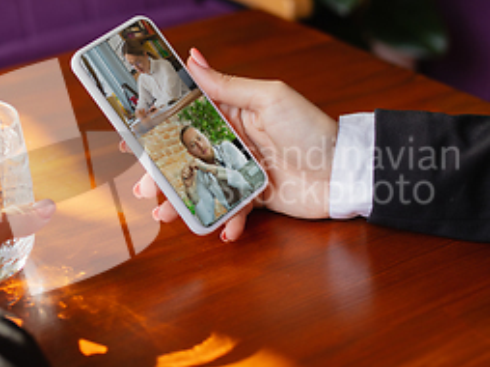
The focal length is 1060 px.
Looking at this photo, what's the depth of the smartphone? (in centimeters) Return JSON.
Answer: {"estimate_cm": 65.9}
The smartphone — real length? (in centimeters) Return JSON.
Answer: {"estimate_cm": 13.7}
